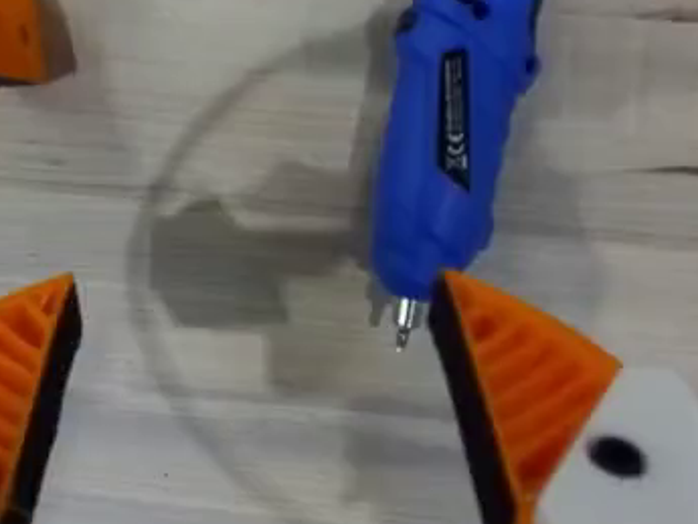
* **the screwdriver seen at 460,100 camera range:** 10.9in.
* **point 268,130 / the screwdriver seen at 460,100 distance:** 3.3in.
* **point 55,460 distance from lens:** 13.4in.
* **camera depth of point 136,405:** 13.3in.
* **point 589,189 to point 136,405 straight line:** 8.8in.
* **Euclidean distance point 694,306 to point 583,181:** 2.9in.
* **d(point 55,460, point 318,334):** 5.6in.
